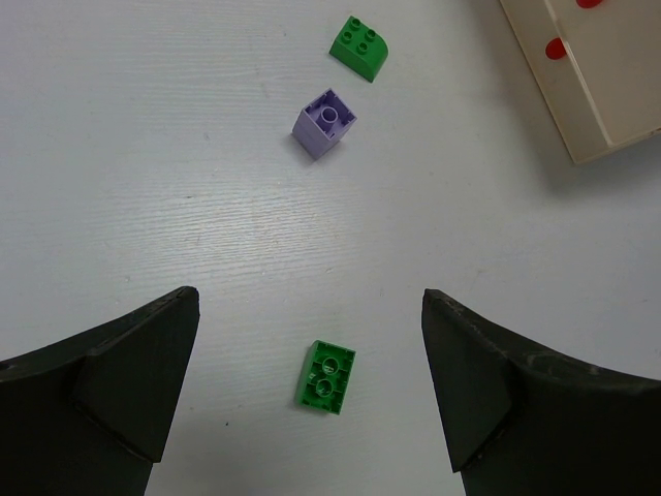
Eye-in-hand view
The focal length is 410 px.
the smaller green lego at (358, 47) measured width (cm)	5
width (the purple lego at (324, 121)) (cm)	5
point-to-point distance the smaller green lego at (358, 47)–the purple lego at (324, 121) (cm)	9
